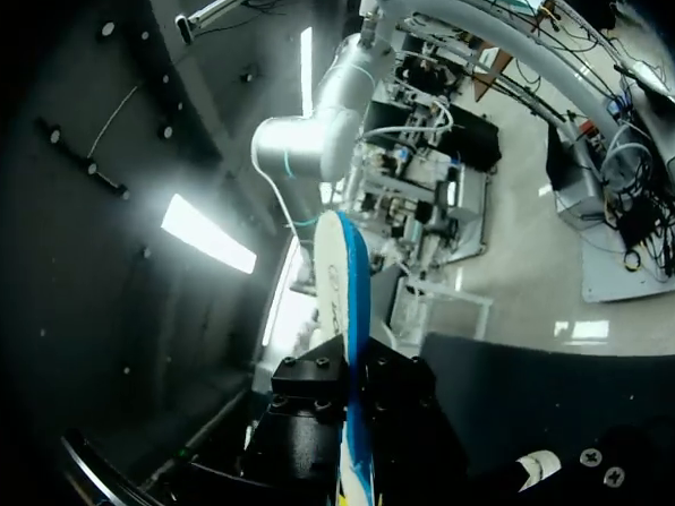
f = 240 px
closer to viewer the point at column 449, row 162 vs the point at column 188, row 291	The point at column 449, row 162.
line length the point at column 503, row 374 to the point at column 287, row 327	4.92m.
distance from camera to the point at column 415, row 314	2.42m.
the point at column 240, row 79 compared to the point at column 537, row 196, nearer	The point at column 537, row 196.
